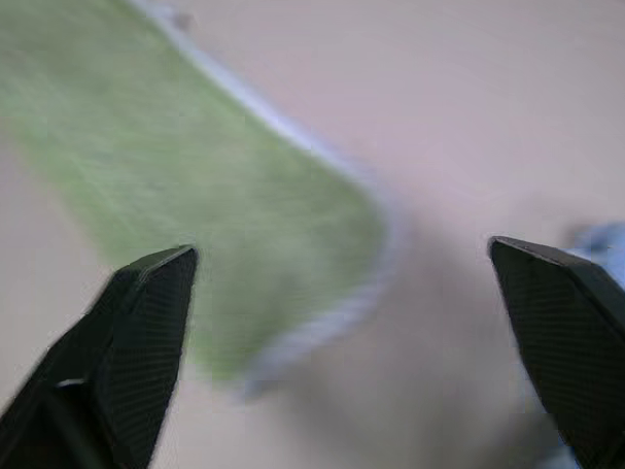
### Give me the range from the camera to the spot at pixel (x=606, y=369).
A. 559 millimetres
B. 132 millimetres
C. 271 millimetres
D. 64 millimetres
D

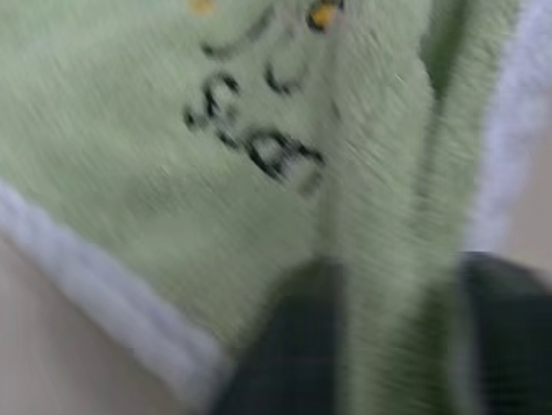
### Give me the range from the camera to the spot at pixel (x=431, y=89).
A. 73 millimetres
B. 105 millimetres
B

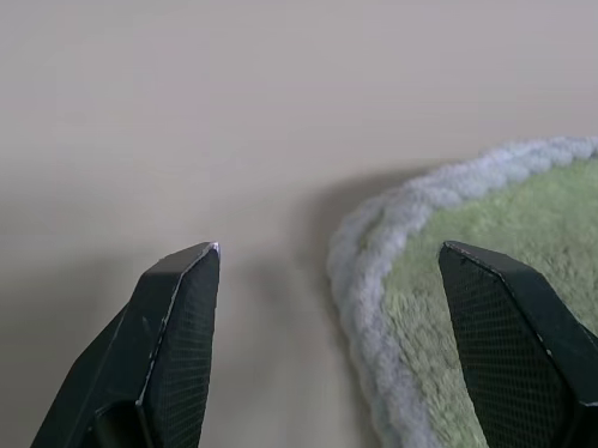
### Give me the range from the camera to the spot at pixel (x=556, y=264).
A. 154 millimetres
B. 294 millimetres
A

